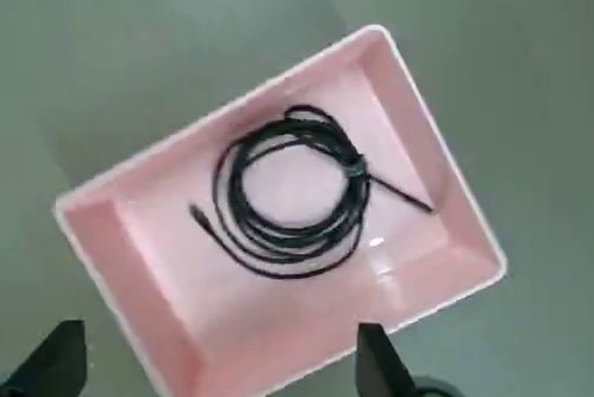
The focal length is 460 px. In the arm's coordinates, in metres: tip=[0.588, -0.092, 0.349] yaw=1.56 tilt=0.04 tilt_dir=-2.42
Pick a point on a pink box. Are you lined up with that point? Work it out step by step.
Pink box: at (220, 334)
Where the gripper would land: (254, 195)
Error right in the picture ≈ -0.038 m
Error up in the picture ≈ -0.157 m
Picture right, in the arm's axes = (cos(yaw), sin(yaw)) = (cos(1.56), sin(1.56)) = (0.011, 1.000)
Picture up, in the arm's axes = (-sin(yaw), cos(yaw)) = (-1.000, 0.011)
Move = error right × picture right + error up × picture up = -0.038 × (0.011, 1.000) + (-0.157) × (-1.000, 0.011) = (0.157, -0.040) m
Target = tip + move = (0.588, -0.092) + (0.157, -0.040) = (0.745, -0.132) m
Distance to move = √(0.157² + (-0.040)²) = 0.162 m
Lined up (within 0.02 m)? 0.162 ≥ 0.02, so no
